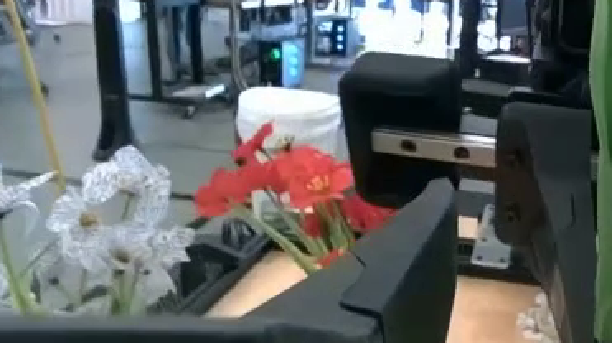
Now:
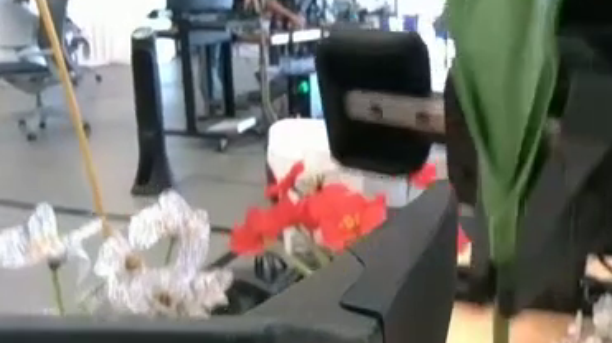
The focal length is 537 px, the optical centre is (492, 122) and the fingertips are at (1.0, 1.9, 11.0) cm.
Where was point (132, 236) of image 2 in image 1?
[86, 189]
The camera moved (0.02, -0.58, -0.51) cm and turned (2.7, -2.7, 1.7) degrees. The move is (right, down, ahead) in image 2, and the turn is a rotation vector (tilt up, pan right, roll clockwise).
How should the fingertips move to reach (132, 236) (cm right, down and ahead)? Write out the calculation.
Same point in image 1: (86, 189)
Lens distortion: small, but the point shifts too little to triangulate reliably
Estimated depth: about 20.3 cm
Right of the camera: about -13.8 cm
Down from the camera: about 4.4 cm
Offset = (right, down, depth) - fingertips = (-13.8, 4.4, 20.3) - (1.0, 1.9, 11.0) = (-14.8, 2.5, 9.3) cm
Between the fingers? no
